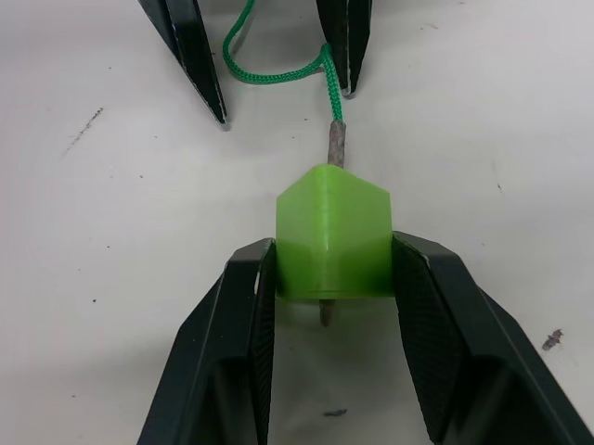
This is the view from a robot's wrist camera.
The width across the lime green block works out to 0.03 m.
